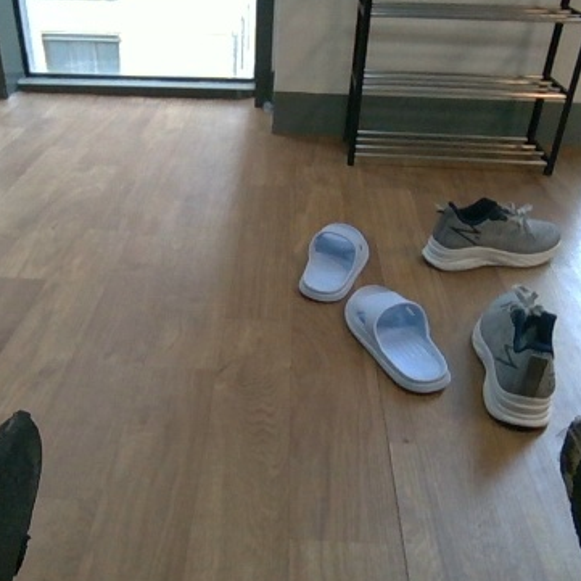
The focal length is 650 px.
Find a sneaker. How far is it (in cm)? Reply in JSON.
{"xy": [483, 234], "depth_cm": 111.1}
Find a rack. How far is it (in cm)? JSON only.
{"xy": [544, 90], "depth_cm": 147.6}
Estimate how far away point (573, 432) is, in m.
0.096
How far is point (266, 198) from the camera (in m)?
1.388
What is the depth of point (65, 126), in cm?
181.5
